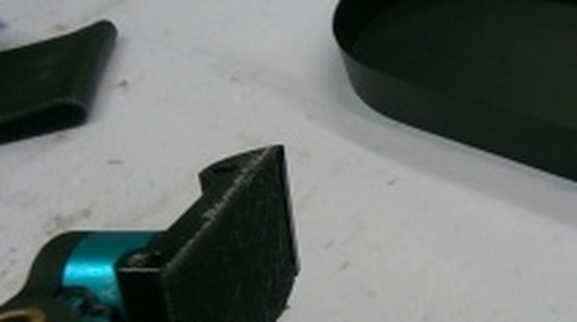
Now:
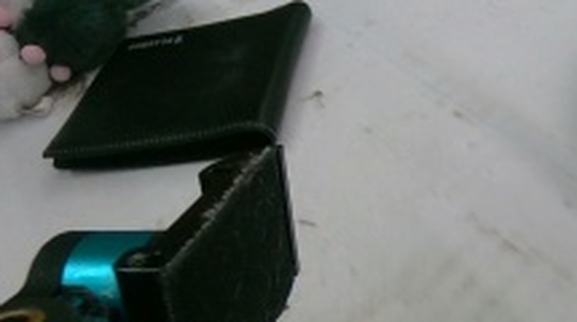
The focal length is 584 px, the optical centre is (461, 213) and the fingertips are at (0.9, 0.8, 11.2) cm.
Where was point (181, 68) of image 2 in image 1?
out of view
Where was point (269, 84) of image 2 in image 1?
[80, 74]
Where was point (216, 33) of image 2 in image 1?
[30, 50]
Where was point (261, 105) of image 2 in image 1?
[73, 87]
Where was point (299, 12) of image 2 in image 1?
[105, 29]
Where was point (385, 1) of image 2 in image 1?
[179, 18]
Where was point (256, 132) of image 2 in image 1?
[67, 105]
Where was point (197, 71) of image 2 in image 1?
[13, 75]
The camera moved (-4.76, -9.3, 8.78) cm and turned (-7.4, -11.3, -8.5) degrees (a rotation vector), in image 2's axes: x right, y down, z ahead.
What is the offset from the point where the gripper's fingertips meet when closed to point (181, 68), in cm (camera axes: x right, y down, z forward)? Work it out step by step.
Match in image 1: out of view, so can't triangulate
Depth by eye ≈ 29.5 cm
Right of the camera ≈ -14.3 cm
Down from the camera ≈ -7.4 cm
From the fingertips = (right, down, depth) - fingertips = (-14.3, -7.4, 29.5) - (0.9, 0.8, 11.2) = (-15.2, -8.2, 18.3) cm
Between the fingers? no
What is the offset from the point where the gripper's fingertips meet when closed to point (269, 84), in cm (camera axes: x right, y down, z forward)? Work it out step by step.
Match in image 1: (80, 74)
Lens distortion: small
Without the rotation = (80, 74) rotated by (7.4, 11.3, 8.5) degrees = (242, -35)
Parallax in y = -35 - 84 = -119 px
Pixels from centre = -35 - 213 = -248 px
Depth = (focal length × move down - pixels from centre × move ahead) / parallax = (584 × (-9.3) - (-248) × 8.78) / (-119) = (-5431.2 - (-2177.44)) / (-119) = -3253.76 / (-119) = 27.3 cm
Right of the camera = (x - centre x) × depth / focal length = (269 - 461) × 27.3 / 584 = -9.0 cm
Down from the camera = (y - centre y) × depth / focal length = (84 - 213) × 27.3 / 584 = -6.0 cm
From the fingertips = (right, down, depth) - fingertips = (-9.0, -6.0, 27.3) - (0.9, 0.8, 11.2) = (-9.9, -6.8, 16.1) cm
Between the fingers? no
